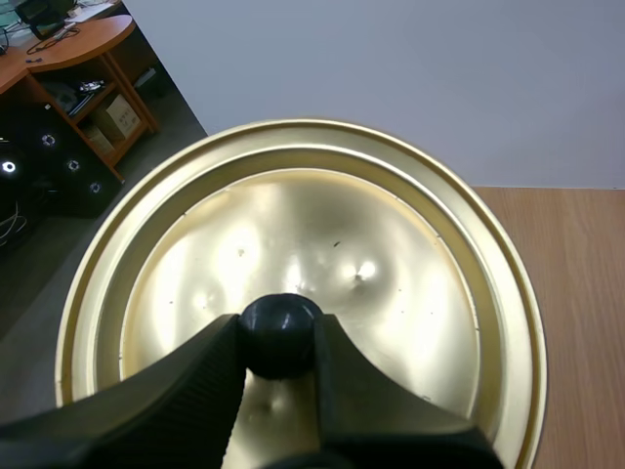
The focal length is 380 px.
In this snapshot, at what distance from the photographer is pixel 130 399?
67mm

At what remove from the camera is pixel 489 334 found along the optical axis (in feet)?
0.414

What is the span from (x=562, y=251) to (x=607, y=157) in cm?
13.1

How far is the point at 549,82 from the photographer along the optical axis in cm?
41.4

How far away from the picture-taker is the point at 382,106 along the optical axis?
498 mm

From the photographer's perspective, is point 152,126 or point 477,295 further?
point 152,126

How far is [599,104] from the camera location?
41.8 centimetres

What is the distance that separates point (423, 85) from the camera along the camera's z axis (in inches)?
18.02

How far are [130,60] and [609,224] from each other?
2.663m

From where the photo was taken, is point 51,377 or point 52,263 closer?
point 51,377

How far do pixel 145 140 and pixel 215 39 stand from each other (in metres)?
2.155

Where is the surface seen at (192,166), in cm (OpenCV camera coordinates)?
(-5.0, -2.7, 15.1)

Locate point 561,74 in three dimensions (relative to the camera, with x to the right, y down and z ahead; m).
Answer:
(0.260, -0.171, 0.404)

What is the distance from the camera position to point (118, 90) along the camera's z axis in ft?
6.960

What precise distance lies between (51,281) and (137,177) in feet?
2.282

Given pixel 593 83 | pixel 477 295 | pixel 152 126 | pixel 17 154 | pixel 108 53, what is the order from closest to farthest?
pixel 477 295
pixel 593 83
pixel 17 154
pixel 108 53
pixel 152 126

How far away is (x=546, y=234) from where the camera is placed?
0.481 m

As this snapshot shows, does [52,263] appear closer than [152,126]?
Yes

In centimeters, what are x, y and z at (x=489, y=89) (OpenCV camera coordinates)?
(19.8, -16.8, 43.9)

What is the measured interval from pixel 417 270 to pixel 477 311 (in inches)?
0.96

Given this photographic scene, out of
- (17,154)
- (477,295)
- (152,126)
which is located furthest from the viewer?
(152,126)

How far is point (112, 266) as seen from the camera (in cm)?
14.1

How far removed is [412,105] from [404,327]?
16.17 inches
